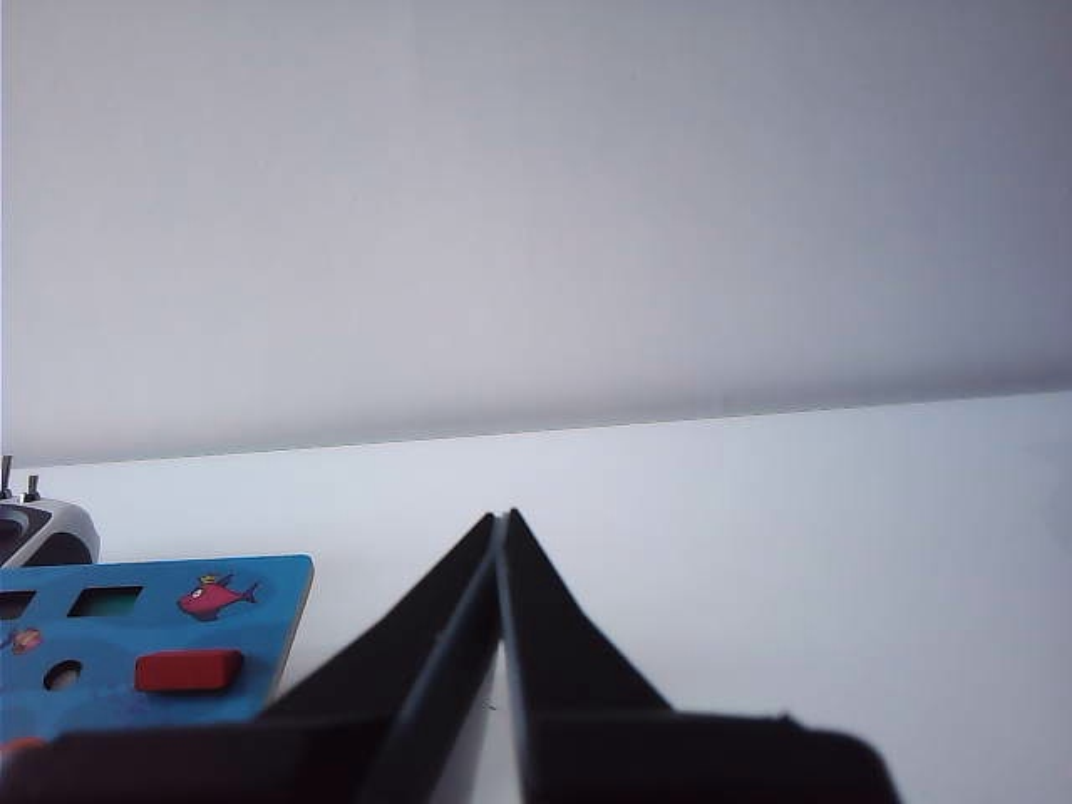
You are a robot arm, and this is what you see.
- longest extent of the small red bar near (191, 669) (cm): 4
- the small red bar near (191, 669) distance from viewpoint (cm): 26
